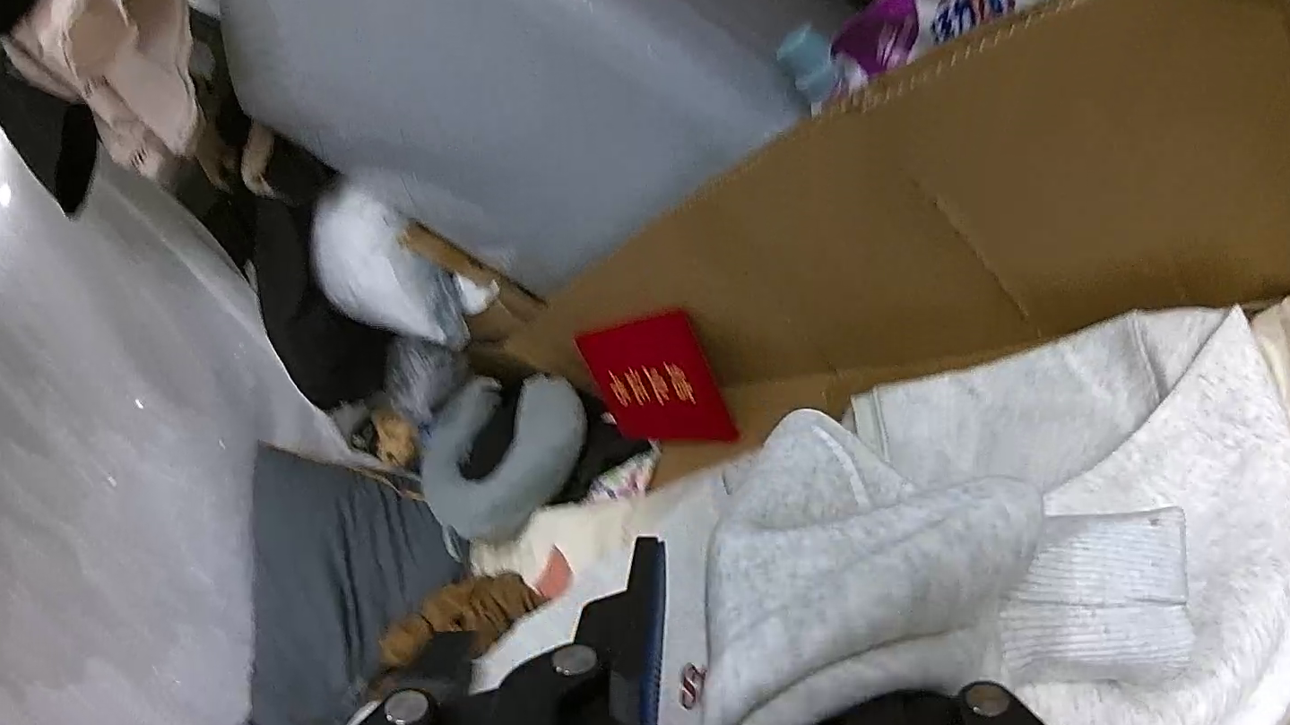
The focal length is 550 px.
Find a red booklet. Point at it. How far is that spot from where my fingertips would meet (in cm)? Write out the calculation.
Where the fingertips would meet: at (687, 556), depth: about 12.9 cm
Red booklet: at (651, 371), depth: about 61.5 cm
Ahead = object depth - fingertip depth = 61.5 - 12.9 = 48.6 cm
Right of the fingertips: about -3.7 cm
Down from the fingertips: about -7.4 cm
Straight-line distance = sqrt(ahead^2 + right^2 + down^2) = sqrt(48.6^2 + (-3.7)^2 + (-7.4)^2) = 49.3 cm
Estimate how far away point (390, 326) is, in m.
0.674
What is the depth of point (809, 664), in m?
0.075
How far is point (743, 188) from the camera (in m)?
0.357
